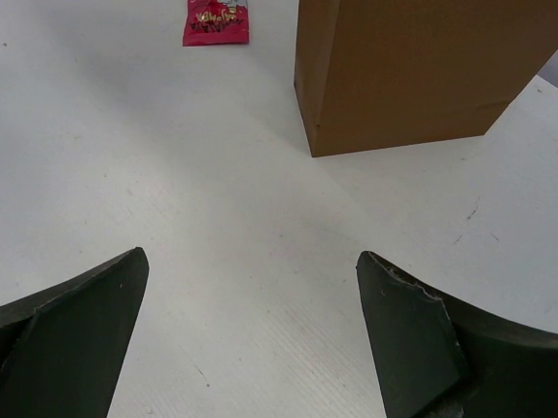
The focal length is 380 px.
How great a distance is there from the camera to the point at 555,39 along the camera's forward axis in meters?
0.333

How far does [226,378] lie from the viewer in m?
0.332

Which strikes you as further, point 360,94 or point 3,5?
point 3,5

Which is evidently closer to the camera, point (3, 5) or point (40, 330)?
point (40, 330)

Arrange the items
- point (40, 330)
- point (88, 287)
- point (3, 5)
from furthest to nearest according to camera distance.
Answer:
point (3, 5)
point (88, 287)
point (40, 330)

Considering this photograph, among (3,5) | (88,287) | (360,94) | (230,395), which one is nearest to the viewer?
(88,287)

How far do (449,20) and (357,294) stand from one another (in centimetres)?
24.4

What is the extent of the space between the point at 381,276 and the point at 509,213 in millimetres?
361

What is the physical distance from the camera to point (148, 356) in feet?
1.108

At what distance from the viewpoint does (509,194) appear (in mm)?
423

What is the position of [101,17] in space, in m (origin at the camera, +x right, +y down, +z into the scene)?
(-0.250, -0.270, 0.529)

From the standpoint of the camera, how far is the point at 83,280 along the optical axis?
105 mm

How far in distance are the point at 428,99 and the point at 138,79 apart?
34.5 cm

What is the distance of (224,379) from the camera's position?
13.05 inches

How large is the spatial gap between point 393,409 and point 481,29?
1.019 ft

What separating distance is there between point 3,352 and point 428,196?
16.24 inches

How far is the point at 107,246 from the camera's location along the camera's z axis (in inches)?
15.05

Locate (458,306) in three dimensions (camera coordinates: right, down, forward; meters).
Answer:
(0.043, 0.024, 0.092)

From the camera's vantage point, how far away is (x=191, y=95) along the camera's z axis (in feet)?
1.544

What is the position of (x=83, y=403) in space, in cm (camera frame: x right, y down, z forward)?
(-5.1, 5.1, 9.6)

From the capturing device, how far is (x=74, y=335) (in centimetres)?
9.2

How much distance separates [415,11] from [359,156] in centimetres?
17.9
